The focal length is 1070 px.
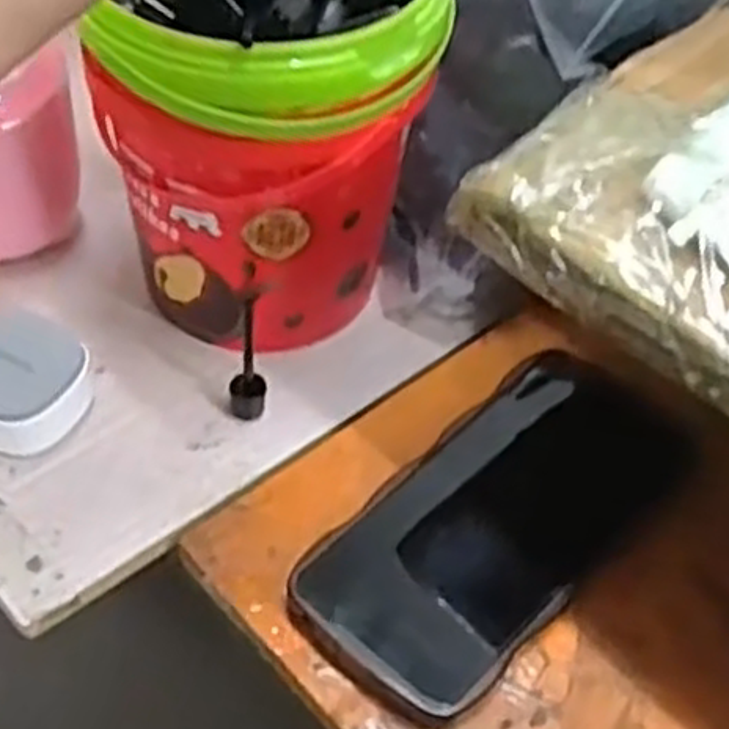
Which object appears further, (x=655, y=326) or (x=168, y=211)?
(x=168, y=211)

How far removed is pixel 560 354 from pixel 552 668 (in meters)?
0.140

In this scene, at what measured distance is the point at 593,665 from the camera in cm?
37.8

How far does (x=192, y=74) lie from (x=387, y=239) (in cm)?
15.7

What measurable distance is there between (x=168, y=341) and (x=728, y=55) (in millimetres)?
244

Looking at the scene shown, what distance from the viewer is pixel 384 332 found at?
484 mm

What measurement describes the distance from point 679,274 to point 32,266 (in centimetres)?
30.5

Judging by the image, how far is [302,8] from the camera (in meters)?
0.355

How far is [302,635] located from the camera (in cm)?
37.5

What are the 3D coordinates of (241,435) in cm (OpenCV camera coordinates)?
(-5.1, 3.0, 43.7)

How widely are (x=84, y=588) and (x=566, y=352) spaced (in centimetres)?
22.0

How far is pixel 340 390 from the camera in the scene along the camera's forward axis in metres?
0.459

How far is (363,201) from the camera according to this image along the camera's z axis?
0.422 metres

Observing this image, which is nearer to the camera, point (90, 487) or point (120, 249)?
point (90, 487)

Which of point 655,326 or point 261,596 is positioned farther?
point 261,596

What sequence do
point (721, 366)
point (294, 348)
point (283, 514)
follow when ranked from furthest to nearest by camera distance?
1. point (294, 348)
2. point (283, 514)
3. point (721, 366)

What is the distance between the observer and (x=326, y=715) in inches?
14.22

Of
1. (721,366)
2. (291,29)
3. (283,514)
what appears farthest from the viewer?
(283,514)

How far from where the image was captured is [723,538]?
417mm

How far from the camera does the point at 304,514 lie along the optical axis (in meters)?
0.410

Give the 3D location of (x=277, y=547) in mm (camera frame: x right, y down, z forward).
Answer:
(-33, 70, 401)

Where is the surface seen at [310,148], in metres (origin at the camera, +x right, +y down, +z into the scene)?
(-0.019, -0.074, 0.377)

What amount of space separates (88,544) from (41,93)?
18.8 centimetres
